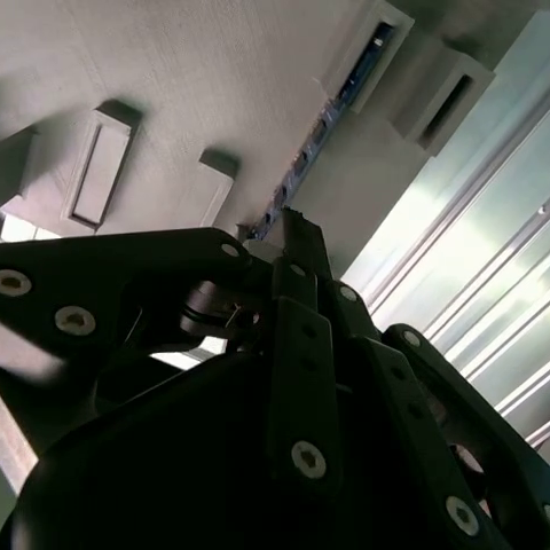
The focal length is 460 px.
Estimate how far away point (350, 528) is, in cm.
6.4
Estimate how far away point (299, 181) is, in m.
0.19
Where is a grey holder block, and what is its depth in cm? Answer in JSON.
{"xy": [116, 123], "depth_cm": 18.7}
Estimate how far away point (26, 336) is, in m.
0.07
